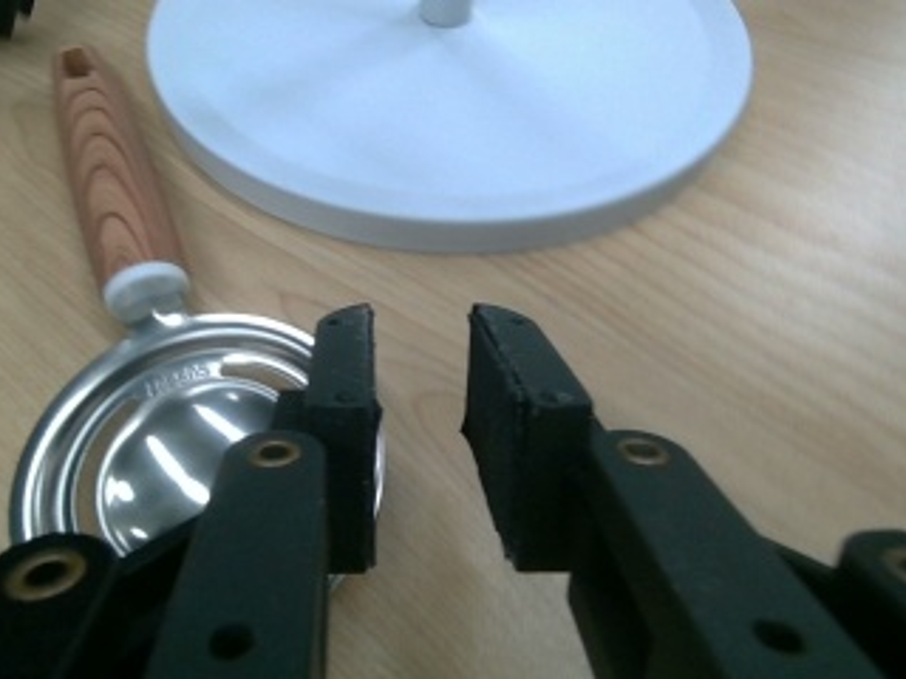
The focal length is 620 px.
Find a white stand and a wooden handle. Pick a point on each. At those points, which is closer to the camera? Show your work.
White stand: pixel (434, 125), depth ~ 18.5 cm
Wooden handle: pixel (125, 227), depth ~ 14.7 cm
Compare the depths: 14.7 < 18.5
Closer: wooden handle
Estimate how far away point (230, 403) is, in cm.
12.4
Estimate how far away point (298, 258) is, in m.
0.169
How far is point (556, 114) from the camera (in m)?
0.188
